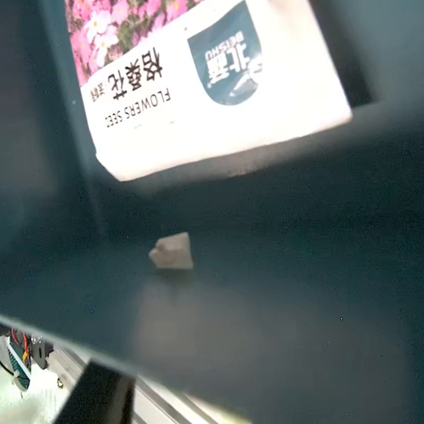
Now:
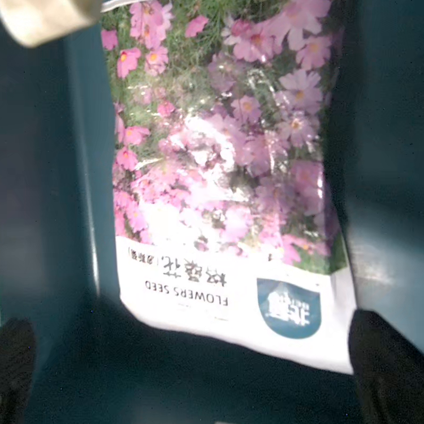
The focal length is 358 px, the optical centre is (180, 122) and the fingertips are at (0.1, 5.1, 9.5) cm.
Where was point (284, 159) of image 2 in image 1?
out of view
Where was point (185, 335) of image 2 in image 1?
[159, 175]
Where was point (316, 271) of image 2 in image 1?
out of view
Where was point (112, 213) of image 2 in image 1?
[74, 64]
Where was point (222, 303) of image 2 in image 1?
[165, 99]
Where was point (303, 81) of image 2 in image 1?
out of view
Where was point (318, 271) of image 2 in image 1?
out of view
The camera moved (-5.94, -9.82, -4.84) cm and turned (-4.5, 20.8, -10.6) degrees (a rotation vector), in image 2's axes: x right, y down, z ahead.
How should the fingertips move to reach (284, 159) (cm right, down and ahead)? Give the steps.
In image 1: out of view, so can't triangulate
Depth ≈ 13.5 cm
Right of the camera = (x - centre x) × depth / focal length = (284 - 180) × 13.5 / 358 = 3.9 cm
Down from the camera = (y - centre y) × depth / focal length = (159 - 122) × 13.5 / 358 = 1.4 cm
Offset = (right, down, depth) - fingertips = (3.9, 1.4, 13.5) - (0.1, 5.1, 9.5) = (3.8, -3.7, 4.0) cm
If I closed now, would that point be between the fingertips? no
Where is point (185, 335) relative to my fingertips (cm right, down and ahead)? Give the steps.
In image 1: (159, 175)
Lens distortion: small
Corrected for the turn = (159, 175) rotated by (4.5, -20.8, 10.6) degrees = (13, 132)
Disparity in y = 132 - 335 = -203 px
Pixels from centre = 132 - 122 = 10 px
Depth = (focal length × move down - pixels from centre × move ahead) / disparity = (358 × (-9.82) - 10 × (-4.84)) / (-203) = (-3515.56 - (-48.4)) / (-203) = -3467.16 / (-203) = 17.1 cm
Right of the camera ≈ 0.3 cm
Down from the camera ≈ 9.4 cm
Offset = (right, down, depth) - fingertips = (0.3, 9.4, 17.1) - (0.1, 5.1, 9.5) = (0.2, 4.3, 7.6) cm
If I closed now, would that point be between the fingertips? no
